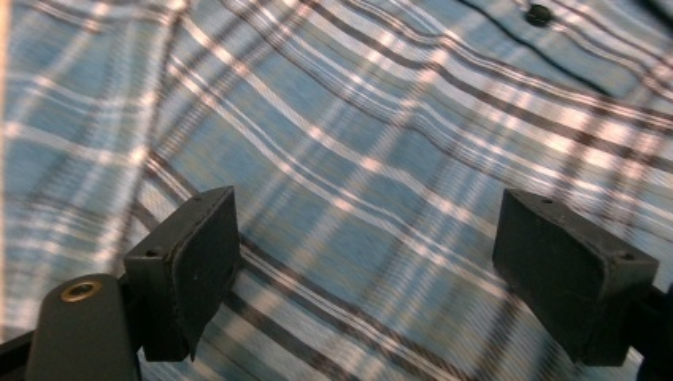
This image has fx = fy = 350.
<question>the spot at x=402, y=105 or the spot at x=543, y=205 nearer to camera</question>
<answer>The spot at x=543, y=205, by the look of it.</answer>
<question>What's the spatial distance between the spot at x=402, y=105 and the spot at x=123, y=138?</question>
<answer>Looks like 9.5 cm.</answer>
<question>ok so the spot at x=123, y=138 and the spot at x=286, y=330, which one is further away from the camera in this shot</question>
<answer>It would be the spot at x=123, y=138.</answer>
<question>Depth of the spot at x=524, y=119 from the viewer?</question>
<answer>Estimated at 11.5 cm.</answer>
